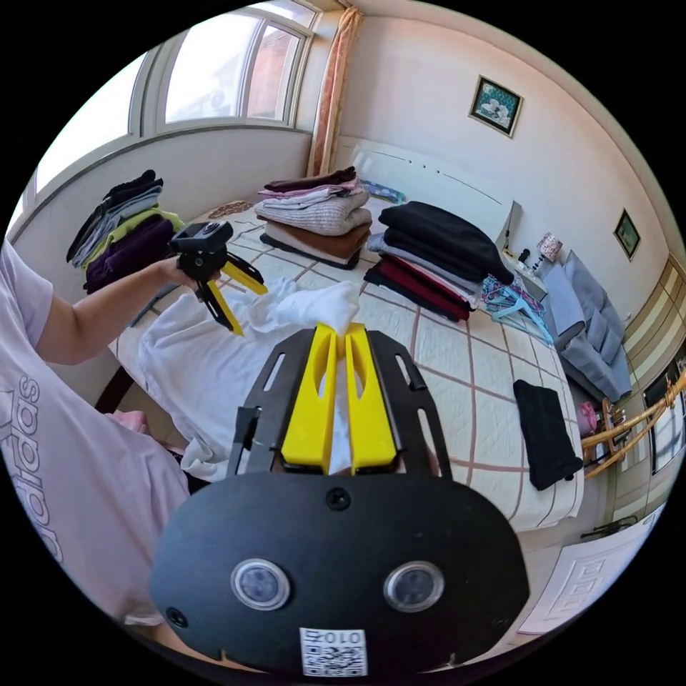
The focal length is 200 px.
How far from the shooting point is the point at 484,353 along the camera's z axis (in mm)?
535

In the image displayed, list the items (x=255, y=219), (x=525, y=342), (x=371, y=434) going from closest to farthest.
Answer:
(x=371, y=434), (x=525, y=342), (x=255, y=219)

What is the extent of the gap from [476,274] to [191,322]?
0.72 metres

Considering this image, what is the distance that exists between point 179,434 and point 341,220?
0.68 metres

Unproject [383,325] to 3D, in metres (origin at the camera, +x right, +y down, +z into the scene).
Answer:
(0.101, -0.064, 0.514)

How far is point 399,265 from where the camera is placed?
552 millimetres

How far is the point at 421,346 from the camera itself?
19.51 inches

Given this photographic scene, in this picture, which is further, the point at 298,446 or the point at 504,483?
the point at 504,483

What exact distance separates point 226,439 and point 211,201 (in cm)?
125.8

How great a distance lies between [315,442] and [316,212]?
0.62 metres

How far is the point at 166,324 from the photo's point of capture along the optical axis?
38.0cm

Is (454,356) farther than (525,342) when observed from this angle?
No

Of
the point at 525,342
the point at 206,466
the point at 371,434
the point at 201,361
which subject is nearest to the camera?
the point at 371,434

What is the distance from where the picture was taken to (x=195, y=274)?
23.4cm

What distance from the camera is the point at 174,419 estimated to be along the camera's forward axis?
1.103 ft

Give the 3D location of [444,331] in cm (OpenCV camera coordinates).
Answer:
(29.4, -5.4, 55.1)

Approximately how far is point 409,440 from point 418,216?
1.864 ft

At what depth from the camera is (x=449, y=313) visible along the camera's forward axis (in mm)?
558

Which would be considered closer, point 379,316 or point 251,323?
point 251,323

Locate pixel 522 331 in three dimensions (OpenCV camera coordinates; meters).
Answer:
(0.771, -0.079, 0.669)

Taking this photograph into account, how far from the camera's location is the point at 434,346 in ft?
1.66

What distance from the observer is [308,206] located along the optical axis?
0.52 m

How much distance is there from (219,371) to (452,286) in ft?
1.99
